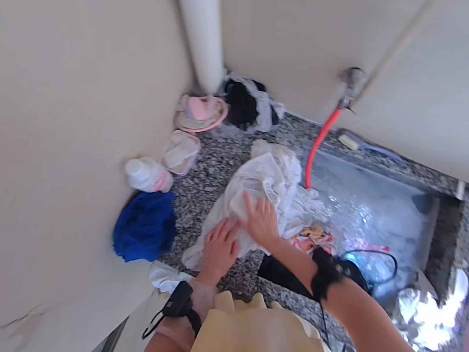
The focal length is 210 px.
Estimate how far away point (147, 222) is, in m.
0.54
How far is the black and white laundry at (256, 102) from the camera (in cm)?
67.0
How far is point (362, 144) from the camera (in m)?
0.68
